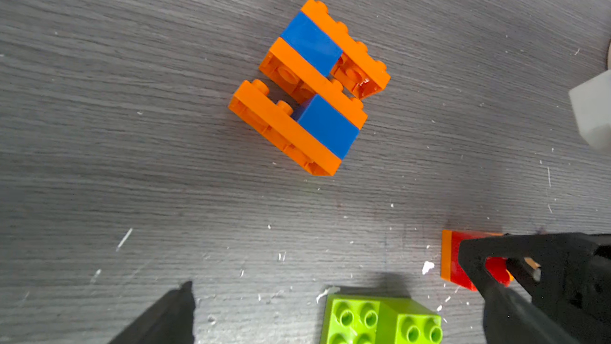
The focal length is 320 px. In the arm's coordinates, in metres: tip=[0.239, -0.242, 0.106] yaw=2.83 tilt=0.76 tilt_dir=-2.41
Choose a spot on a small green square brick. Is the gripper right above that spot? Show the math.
Small green square brick: pixel (352, 313)
Spot straight below the gripper: (260, 254)
Gap right in the image ≈ 0.051 m
Gap up in the image ≈ -0.032 m
Image right, in the arm's axes = (cos(yaw), sin(yaw)) = (cos(2.83), sin(2.83)) = (-0.952, 0.307)
Image up, in the arm's axes = (-sin(yaw), cos(yaw)) = (-0.307, -0.952)
Move = gap right * image right + gap up * image up = 0.051 * (-0.952, 0.307) + (-0.032) * (-0.307, -0.952) = (-0.039, 0.046) m
New position = tip + move = (0.239, -0.242) + (-0.039, 0.046) = (0.200, -0.196) m
Distance to move = sqrt((-0.039)^2 + 0.046^2) = 0.060 m
Lined up (within 0.02 m)? 0.060 >= 0.02, so no
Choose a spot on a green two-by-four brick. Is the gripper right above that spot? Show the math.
Green two-by-four brick: pixel (387, 331)
Spot straight below the gripper: (260, 254)
Gap right in the image ≈ 0.070 m
Gap up in the image ≈ -0.041 m
Image right, in the arm's axes = (cos(yaw), sin(yaw)) = (cos(2.83), sin(2.83)) = (-0.952, 0.307)
Image up, in the arm's axes = (-sin(yaw), cos(yaw)) = (-0.307, -0.952)
Move = gap right * image right + gap up * image up = 0.070 * (-0.952, 0.307) + (-0.041) * (-0.307, -0.952) = (-0.054, 0.061) m
New position = tip + move = (0.239, -0.242) + (-0.054, 0.061) = (0.185, -0.181) m
Distance to move = sqrt((-0.054)^2 + 0.061^2) = 0.081 m
Lined up (within 0.02 m)? 0.081 >= 0.02, so no
